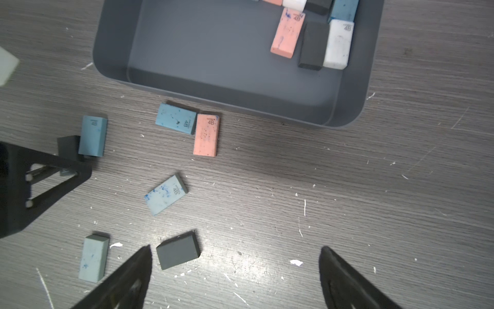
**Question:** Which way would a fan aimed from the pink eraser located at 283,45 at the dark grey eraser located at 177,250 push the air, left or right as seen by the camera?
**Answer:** left

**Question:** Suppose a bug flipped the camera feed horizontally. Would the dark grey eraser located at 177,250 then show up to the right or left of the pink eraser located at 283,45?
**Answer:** right

